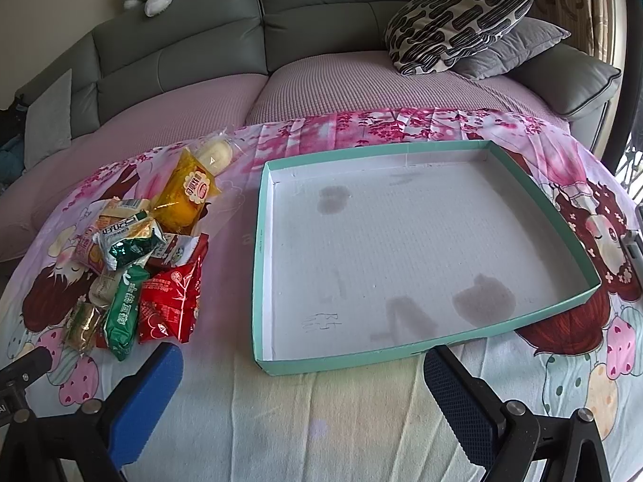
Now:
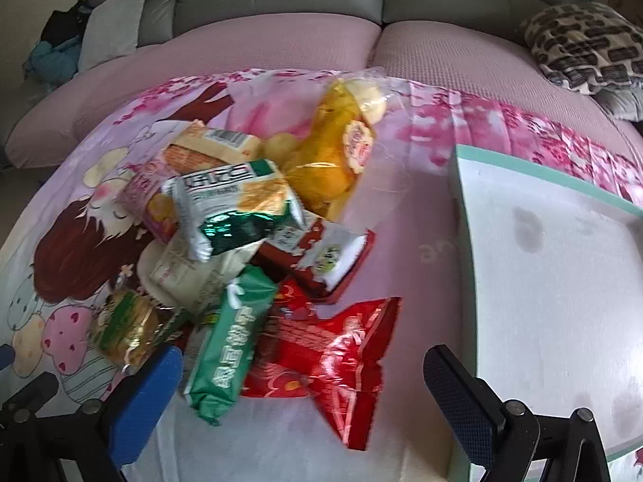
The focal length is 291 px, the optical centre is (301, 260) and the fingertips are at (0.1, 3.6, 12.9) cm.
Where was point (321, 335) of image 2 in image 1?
[158, 281]
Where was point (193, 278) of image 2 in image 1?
[114, 285]
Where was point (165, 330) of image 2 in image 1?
[102, 319]
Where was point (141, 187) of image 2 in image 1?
[84, 245]
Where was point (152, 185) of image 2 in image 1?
[90, 241]
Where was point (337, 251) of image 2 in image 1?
[182, 248]
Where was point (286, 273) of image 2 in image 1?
[159, 268]
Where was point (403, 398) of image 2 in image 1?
[230, 323]
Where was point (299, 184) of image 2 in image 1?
[163, 219]
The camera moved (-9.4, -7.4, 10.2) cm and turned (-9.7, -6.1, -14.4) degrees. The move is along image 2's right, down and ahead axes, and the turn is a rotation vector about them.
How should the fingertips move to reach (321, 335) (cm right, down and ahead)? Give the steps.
Same point in image 1: (158, 281)
Lens distortion: noticeable, but triangulation still works here
With the camera's turn undone = (158, 281) rotated by (9.7, 6.1, 14.4) degrees = (198, 201)
Disparity in y = 201 - 335 = -134 px
Pixels from centre = 201 - 260 = -59 px
Depth = (focal length * move down - pixels from centre * move ahead) / disparity = (291 * (-7.4) - (-59) * 10.2) / (-134) = (-2153.4 - (-601.8)) / (-134) = -1551.6 / (-134) = 11.6 cm
Right of the camera = (x - centre x) * depth / focal length = (321 - 301) * 11.6 / 291 = 0.8 cm
Down from the camera = (y - centre y) * depth / focal length = (335 - 260) * 11.6 / 291 = 3.0 cm
From the fingertips = (right, down, depth) - fingertips = (0.8, 3.0, 11.6) - (0.1, 3.6, 12.9) = (0.7, -0.6, -1.3) cm
Between the fingers? yes
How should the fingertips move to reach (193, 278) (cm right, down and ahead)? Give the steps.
Same point in image 1: (114, 285)
Lens distortion: too large to triangulate
Depth ~ 16.6 cm
Right of the camera ~ -6.4 cm
Down from the camera ~ 1.1 cm
From the fingertips = (right, down, depth) - fingertips = (-6.4, 1.1, 16.6) - (0.1, 3.6, 12.9) = (-6.5, -2.5, 3.7) cm
Between the fingers? no
